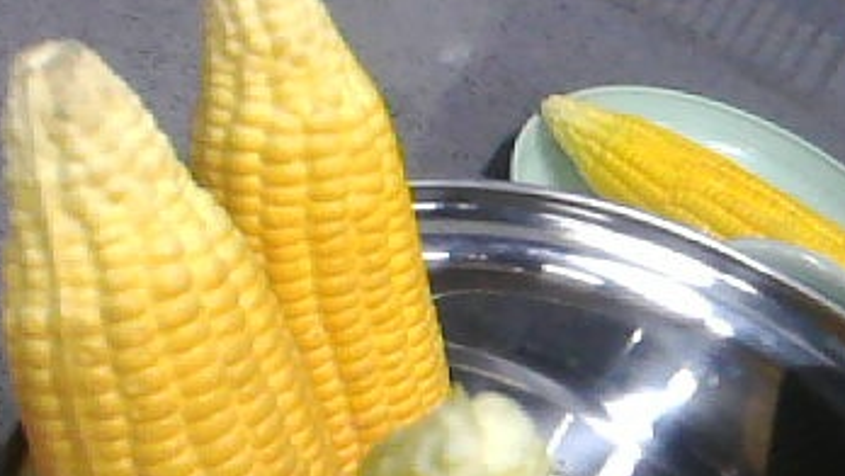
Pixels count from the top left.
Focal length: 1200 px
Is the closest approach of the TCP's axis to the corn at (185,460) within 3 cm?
No
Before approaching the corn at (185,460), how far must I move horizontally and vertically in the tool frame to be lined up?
Left 2.9 cm, down 3.7 cm
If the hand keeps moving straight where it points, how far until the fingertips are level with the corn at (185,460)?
5.3 cm
